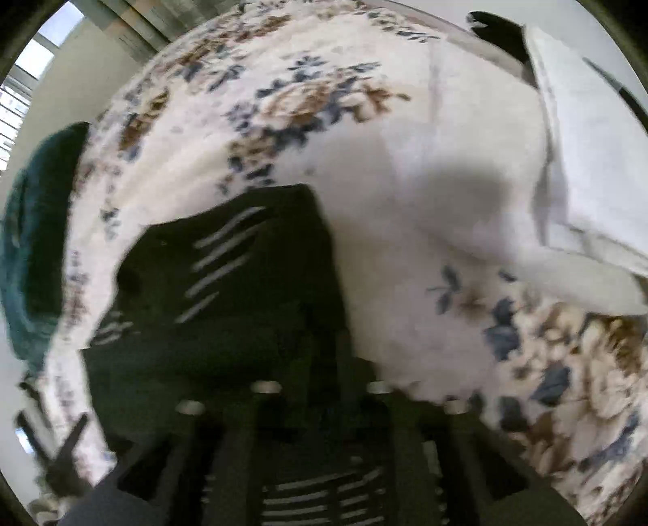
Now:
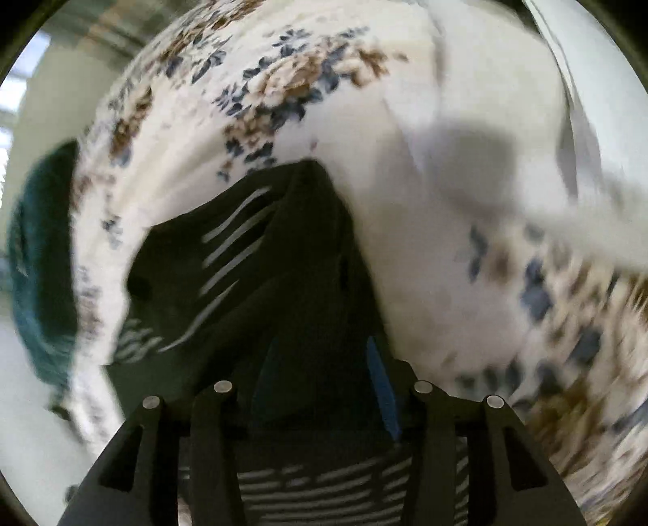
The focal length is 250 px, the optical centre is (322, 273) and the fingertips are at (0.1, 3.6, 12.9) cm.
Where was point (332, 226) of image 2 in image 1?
[314, 251]
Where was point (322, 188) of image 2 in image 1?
[312, 214]
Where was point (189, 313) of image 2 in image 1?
[171, 313]
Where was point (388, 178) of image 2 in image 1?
[374, 211]
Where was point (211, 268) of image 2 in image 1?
[199, 273]
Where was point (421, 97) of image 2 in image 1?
[416, 138]
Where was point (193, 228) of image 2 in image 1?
[188, 233]
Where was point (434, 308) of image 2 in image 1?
[403, 336]
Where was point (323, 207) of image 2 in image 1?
[309, 232]
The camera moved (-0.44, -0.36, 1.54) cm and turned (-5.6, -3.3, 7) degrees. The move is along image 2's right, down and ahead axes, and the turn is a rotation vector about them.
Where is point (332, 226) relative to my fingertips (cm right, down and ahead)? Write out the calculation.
In image 1: (314, 251)
Lens distortion: small
Without the rotation = (314, 251) rotated by (5.6, 3.3, -7) degrees = (324, 226)
Parallax in x = 324 - 332 = -8 px, too small to triangulate
Depth by eye ~ 18.6 cm
Right of the camera = (x - centre x) * depth / focal length = (332 - 322) * 18.6 / 250 = 0.7 cm
Down from the camera = (y - centre y) * depth / focal length = (226 - 273) * 18.6 / 250 = -3.5 cm
From the fingertips = (right, down, depth) - fingertips = (0.7, -3.5, 18.6) - (0.1, 3.6, 12.9) = (0.6, -7.1, 5.7) cm
Between the fingers? no
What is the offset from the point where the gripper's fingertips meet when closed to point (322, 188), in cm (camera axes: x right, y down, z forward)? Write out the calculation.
In image 1: (312, 214)
Lens distortion: small
Without the rotation = (312, 214) rotated by (5.6, 3.3, -7) degrees = (317, 189)
Parallax in x = 317 - 322 = -5 px, too small to triangulate
Depth by eye ~ 19.1 cm
Right of the camera ~ 0.1 cm
Down from the camera ~ -6.7 cm
From the fingertips = (right, down, depth) - fingertips = (0.1, -6.7, 19.1) - (0.1, 3.6, 12.9) = (0.0, -10.3, 6.2) cm
Between the fingers? no
